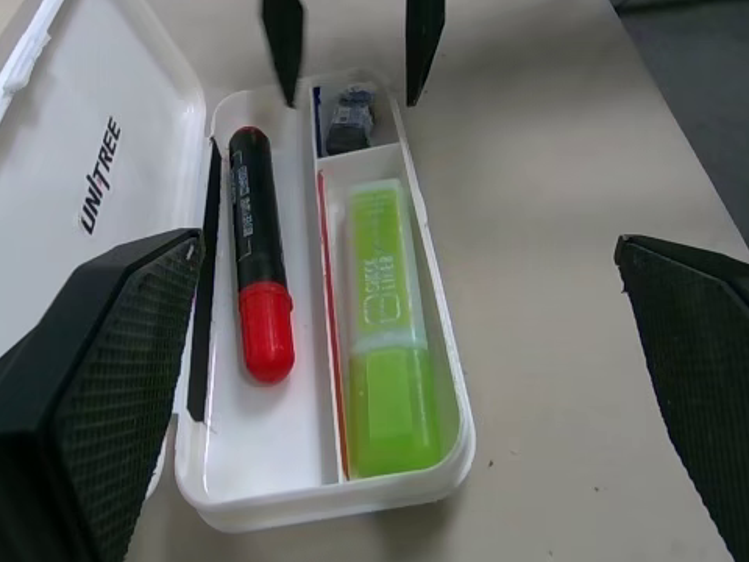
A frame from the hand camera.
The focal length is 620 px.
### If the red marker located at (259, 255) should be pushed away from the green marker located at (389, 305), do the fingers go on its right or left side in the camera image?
Right.

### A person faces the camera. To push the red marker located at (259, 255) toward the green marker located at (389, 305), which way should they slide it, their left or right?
Left.

